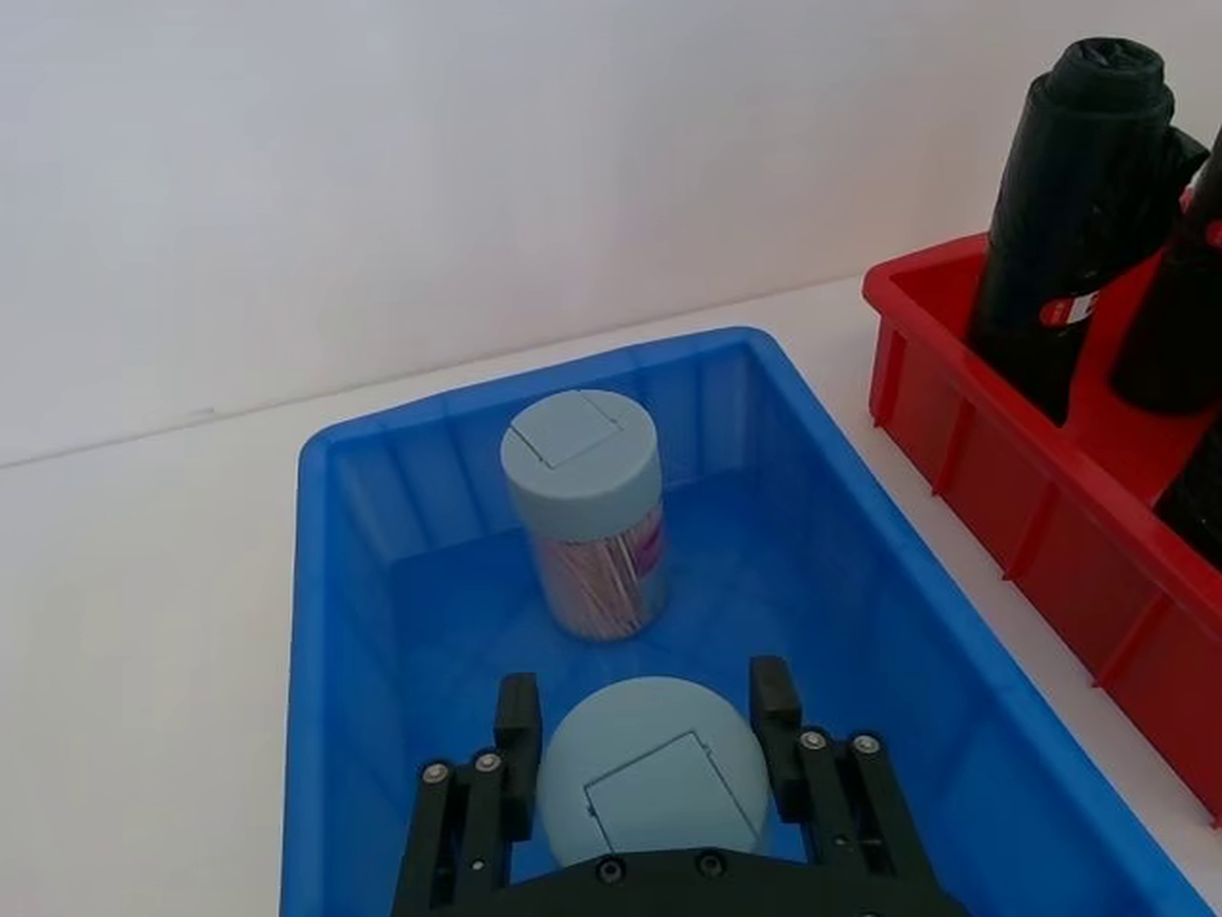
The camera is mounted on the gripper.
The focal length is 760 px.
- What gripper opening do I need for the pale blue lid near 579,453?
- 4.5 cm.
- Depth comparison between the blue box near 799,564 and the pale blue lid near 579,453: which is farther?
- The blue box.
